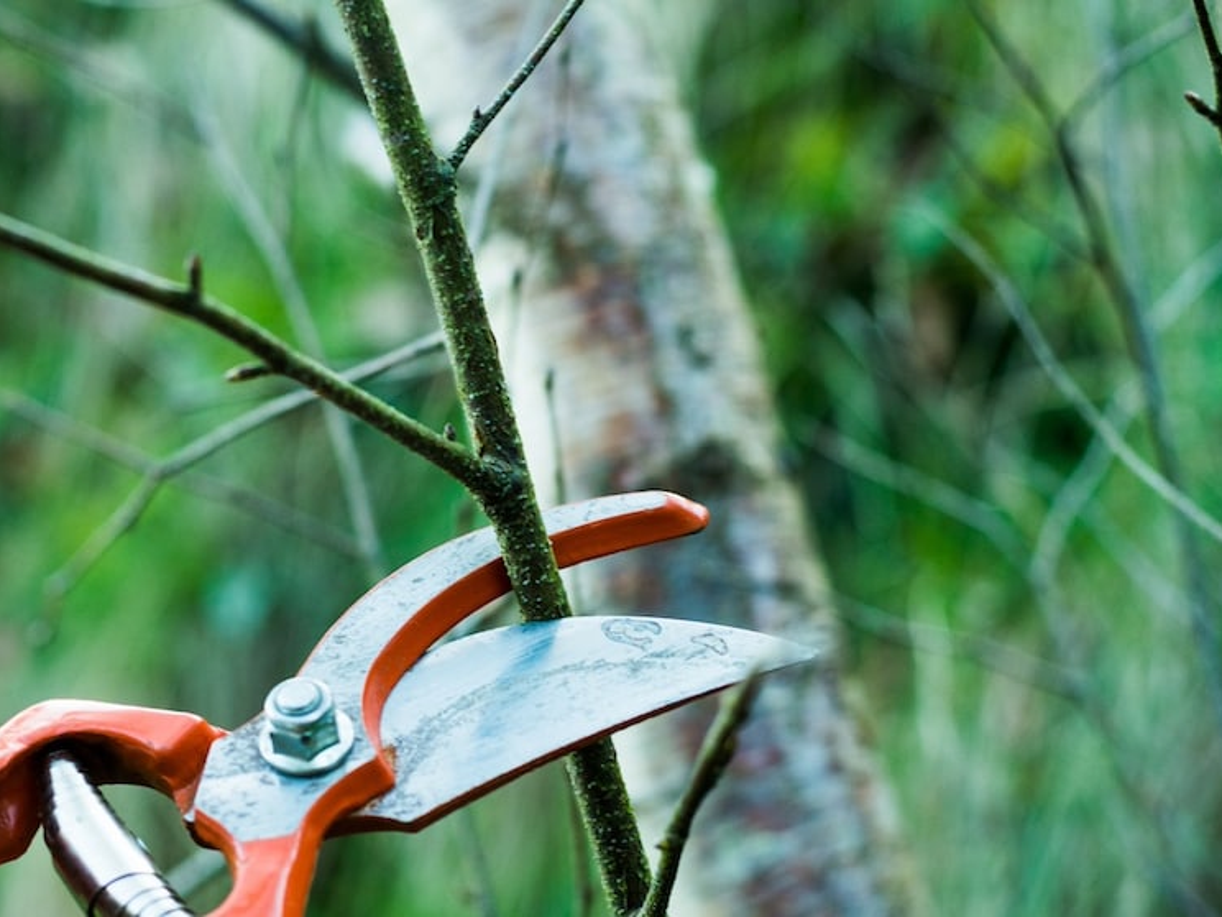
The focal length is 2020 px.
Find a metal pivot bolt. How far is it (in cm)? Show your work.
Pixel: (304, 728)
Edges: (288, 679), (321, 773)
Size in the image = √((321 − 288)² + (773 − 679)²) = 100 px
True size ≈ 1.3 cm
Depth = focal length × true size ÷ size in the image = 2020 × 1.3 ÷ 100 = 26.3 cm
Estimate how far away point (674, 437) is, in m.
0.377
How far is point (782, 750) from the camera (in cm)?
36.6
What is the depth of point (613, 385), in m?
0.379
